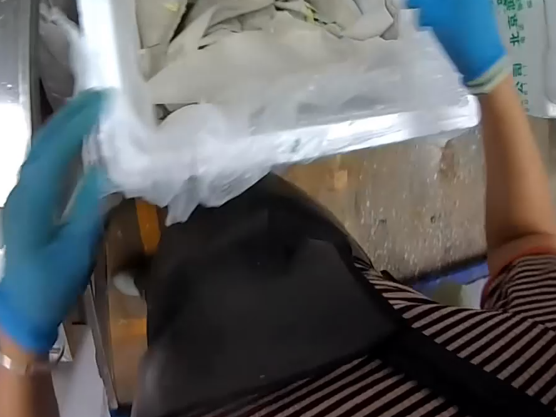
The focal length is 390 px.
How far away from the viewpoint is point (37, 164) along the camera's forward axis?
209 mm

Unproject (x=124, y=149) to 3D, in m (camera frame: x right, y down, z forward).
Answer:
(-0.143, -0.054, 0.336)

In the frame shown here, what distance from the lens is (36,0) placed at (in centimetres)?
48.0

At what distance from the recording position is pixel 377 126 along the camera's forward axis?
39.3 cm

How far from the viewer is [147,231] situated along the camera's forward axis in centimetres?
137.8

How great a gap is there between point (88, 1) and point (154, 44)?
26.5 centimetres

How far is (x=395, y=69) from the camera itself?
0.414 m

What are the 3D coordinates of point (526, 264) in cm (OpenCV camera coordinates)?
(20.3, 4.9, 26.5)

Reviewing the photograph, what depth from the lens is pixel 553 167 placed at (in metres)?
1.864

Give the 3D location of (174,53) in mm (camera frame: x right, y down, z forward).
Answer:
(-148, -225, 514)

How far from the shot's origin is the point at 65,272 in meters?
0.212

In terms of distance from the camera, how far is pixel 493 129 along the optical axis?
0.309 meters

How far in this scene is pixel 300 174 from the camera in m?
1.488
